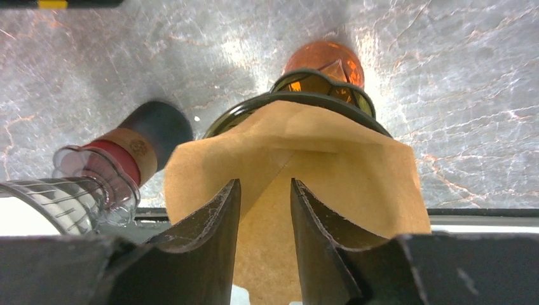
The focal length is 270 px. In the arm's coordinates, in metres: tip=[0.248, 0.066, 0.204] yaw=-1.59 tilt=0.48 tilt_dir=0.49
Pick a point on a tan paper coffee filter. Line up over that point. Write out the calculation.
Tan paper coffee filter: pixel (296, 141)
Going straight down, the gripper lands at: (264, 185)
Offset right in the image ≈ 0.018 m
Offset up in the image ≈ 0.037 m
Image right, in the arm's axes = (cos(yaw), sin(yaw)) = (cos(-1.59), sin(-1.59)) = (-0.019, -1.000)
Image up, in the arm's axes = (-sin(yaw), cos(yaw)) = (1.000, -0.019)
Move = offset right * image right + offset up * image up = 0.018 * (-0.019, -1.000) + 0.037 * (1.000, -0.019) = (0.037, -0.019) m
Goal = tip + move = (0.248, 0.066) + (0.037, -0.019) = (0.285, 0.047) m
Length of the move = sqrt(0.037^2 + (-0.019)^2) = 0.042 m
Lined up before the move (within 0.02 m)? 0.042 >= 0.02, so no
